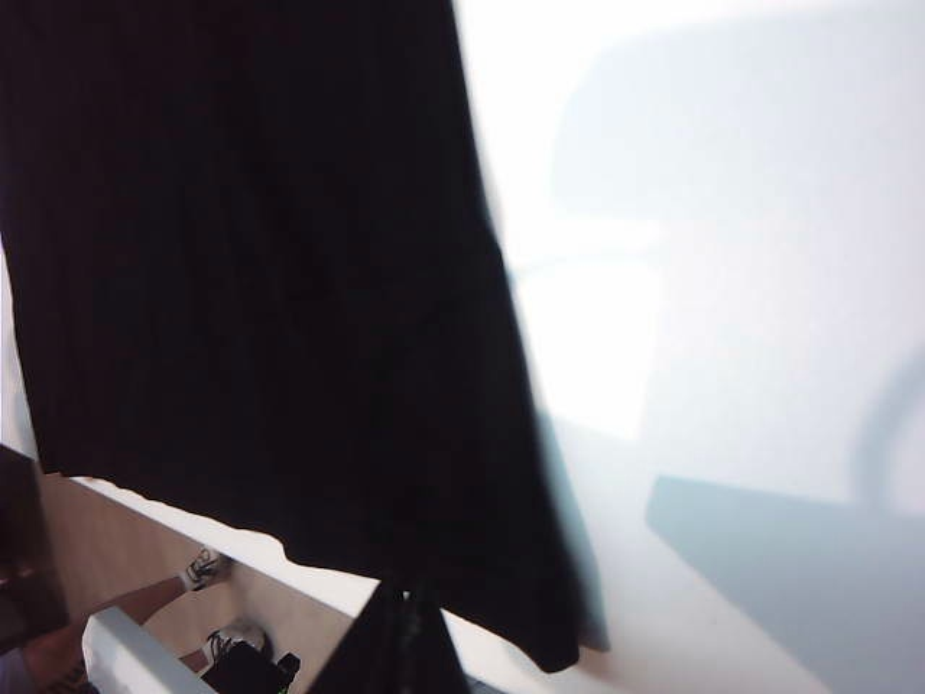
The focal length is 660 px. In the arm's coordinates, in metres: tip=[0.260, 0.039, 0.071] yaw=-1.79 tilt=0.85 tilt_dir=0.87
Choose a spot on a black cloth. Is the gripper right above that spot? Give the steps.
Black cloth: at (268, 336)
Spot straight below the gripper: (604, 504)
Gap right in the image: about -0.126 m
Gap up in the image: about 0.016 m
Image right, in the arm's axes = (cos(yaw), sin(yaw)) = (cos(-1.79), sin(-1.79)) = (-0.217, -0.976)
Image up, in the arm's axes = (-sin(yaw), cos(yaw)) = (0.976, -0.217)
Move = gap right * image right + gap up * image up = -0.126 * (-0.217, -0.976) + 0.016 * (0.976, -0.217) = (0.043, 0.120) m
Target = tip + move = (0.260, 0.039) + (0.043, 0.120) = (0.303, 0.159) m
Length of the move = sqrt(0.043^2 + 0.120^2) = 0.127 m
Lined up (within 0.02 m)? 0.127 >= 0.02, so no
